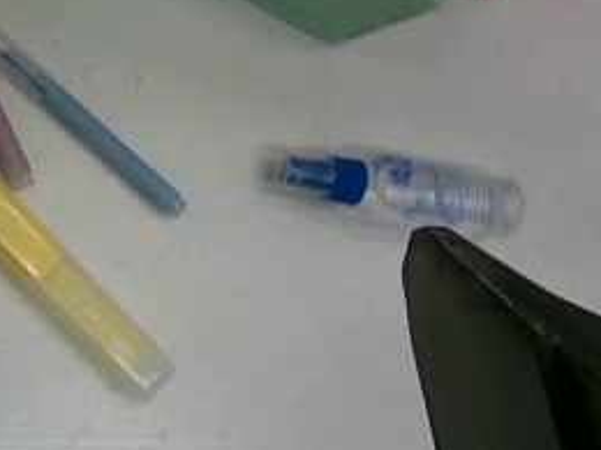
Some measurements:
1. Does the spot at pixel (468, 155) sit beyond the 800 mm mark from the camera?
no
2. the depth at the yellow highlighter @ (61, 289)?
roughly 379 mm
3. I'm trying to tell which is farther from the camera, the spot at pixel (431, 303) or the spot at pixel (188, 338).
the spot at pixel (188, 338)
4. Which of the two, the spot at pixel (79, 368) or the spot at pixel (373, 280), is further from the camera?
the spot at pixel (373, 280)
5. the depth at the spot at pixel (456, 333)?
roughly 127 mm
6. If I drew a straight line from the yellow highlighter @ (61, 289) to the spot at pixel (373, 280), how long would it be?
roughly 163 mm
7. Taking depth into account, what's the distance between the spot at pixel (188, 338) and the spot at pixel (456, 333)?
roughly 304 mm
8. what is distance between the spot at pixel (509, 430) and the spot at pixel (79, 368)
roughly 315 mm
